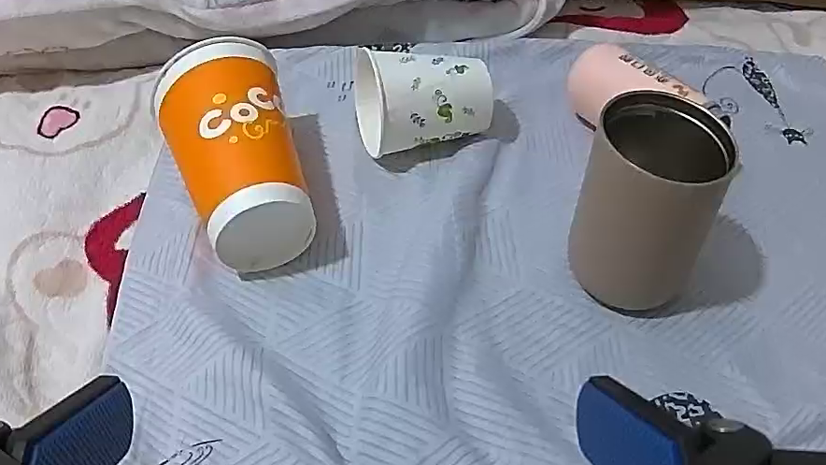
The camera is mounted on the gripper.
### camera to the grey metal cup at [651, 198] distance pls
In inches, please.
about 12.3 in

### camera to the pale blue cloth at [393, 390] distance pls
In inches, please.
about 13.3 in

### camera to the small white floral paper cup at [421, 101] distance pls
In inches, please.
about 17.1 in

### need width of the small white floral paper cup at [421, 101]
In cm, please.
about 6.1 cm

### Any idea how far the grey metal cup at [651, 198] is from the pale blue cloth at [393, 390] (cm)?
about 15.7 cm

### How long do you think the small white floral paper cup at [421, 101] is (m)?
about 0.099 m

